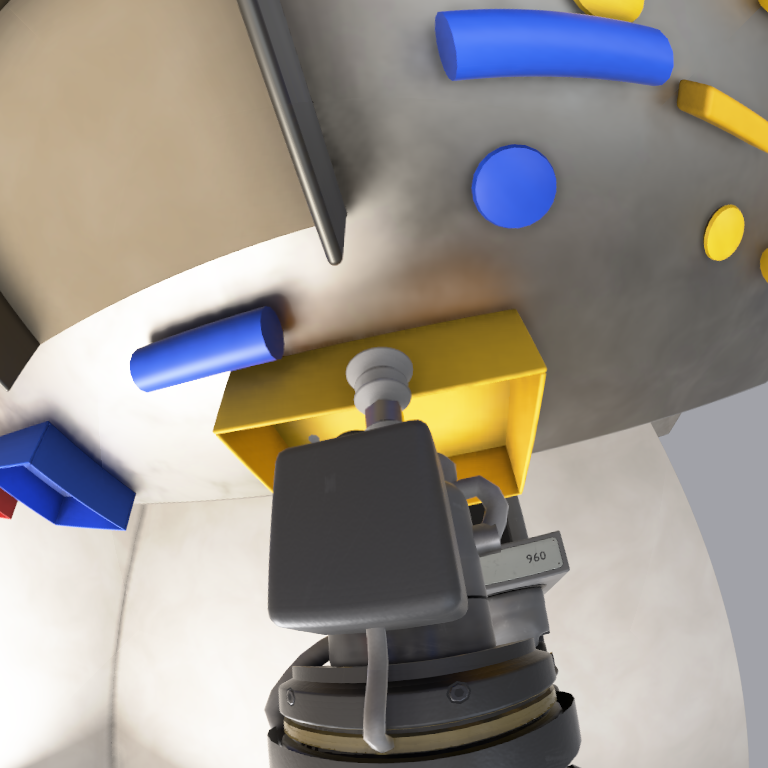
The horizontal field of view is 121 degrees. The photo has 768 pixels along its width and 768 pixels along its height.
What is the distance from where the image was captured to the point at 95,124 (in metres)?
0.087

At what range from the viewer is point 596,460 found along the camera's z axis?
153.9 centimetres

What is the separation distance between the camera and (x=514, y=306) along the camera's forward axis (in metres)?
0.176

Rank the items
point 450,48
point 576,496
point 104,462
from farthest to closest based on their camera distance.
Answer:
1. point 576,496
2. point 104,462
3. point 450,48

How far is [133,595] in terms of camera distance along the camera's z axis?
4.972ft

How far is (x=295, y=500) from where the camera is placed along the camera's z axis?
62 mm

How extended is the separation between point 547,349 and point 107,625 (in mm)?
2411

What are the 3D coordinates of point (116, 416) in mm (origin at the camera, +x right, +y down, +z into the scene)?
(-201, 24, 222)

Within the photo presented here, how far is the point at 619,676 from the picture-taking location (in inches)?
34.49

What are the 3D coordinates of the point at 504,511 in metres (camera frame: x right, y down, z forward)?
(0.031, 0.033, 0.087)

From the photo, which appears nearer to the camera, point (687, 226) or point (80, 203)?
point (80, 203)

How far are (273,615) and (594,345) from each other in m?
0.219

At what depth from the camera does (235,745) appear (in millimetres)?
938

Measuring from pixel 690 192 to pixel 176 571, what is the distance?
89.45 inches

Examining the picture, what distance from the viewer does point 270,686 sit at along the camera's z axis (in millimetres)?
1145

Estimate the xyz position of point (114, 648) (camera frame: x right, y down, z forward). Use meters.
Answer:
(-1.526, 1.498, 1.266)

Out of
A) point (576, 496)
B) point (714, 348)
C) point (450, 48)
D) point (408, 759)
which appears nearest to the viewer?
point (408, 759)

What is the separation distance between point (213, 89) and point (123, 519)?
37.1 centimetres

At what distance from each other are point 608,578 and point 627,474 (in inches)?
20.49

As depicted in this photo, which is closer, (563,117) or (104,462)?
(563,117)

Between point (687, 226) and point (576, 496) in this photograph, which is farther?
point (576, 496)

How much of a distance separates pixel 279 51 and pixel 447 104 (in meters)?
0.067

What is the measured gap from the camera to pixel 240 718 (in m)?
1.037
